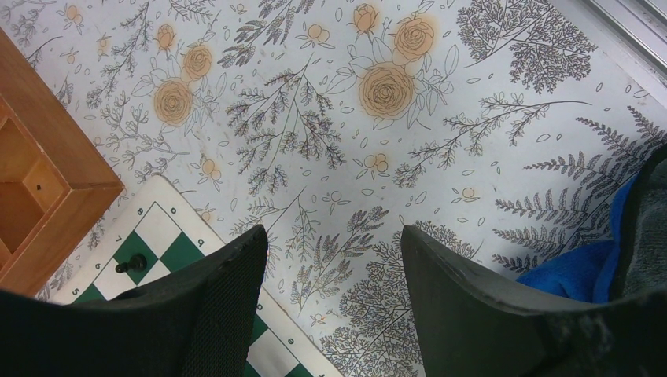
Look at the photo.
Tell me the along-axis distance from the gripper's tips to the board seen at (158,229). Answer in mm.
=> The gripper's remaining advance to be level with the board seen at (158,229) is 85 millimetres.
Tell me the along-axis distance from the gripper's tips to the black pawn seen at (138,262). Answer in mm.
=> The gripper's remaining advance to be level with the black pawn seen at (138,262) is 63 millimetres.
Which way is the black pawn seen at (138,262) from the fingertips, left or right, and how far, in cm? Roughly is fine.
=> To line the gripper up with the black pawn seen at (138,262), it needs to move 18 centimetres left.
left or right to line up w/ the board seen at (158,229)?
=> In this image, the board seen at (158,229) sits on the gripper's left.
